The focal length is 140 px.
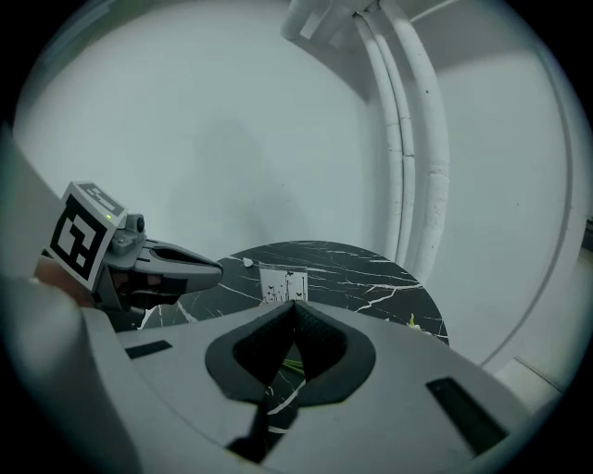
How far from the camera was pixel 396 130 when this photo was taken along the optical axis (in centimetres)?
42.4

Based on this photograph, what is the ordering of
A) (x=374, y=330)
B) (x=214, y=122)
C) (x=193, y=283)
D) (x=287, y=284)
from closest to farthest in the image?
1. (x=374, y=330)
2. (x=193, y=283)
3. (x=287, y=284)
4. (x=214, y=122)

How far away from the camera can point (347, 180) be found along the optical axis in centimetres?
74.8

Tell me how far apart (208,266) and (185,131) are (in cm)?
69.6

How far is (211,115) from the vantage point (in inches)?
17.92

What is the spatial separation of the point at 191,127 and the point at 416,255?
1.137 metres

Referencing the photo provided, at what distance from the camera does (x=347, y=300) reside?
1.001ft

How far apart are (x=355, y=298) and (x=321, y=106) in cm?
89.7

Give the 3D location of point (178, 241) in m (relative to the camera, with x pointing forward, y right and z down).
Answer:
(0.556, -0.572, 0.030)

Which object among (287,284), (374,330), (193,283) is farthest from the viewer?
(287,284)

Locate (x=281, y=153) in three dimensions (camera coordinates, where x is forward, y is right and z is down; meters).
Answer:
(0.608, -0.076, -0.390)

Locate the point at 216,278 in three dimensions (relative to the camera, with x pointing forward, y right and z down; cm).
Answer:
(14.7, -9.5, 5.1)

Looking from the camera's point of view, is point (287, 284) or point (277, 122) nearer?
point (287, 284)

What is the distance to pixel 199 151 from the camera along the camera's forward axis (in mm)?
493

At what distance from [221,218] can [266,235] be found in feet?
0.754

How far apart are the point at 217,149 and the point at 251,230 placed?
41.3 cm

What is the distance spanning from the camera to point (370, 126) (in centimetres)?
69.0

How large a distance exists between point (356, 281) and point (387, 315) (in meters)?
0.131

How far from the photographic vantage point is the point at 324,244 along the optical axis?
24.76 inches

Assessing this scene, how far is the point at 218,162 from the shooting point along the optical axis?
0.535m

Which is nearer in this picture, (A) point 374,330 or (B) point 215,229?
(A) point 374,330

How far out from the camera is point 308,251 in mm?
588

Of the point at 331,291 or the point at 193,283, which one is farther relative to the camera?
the point at 331,291
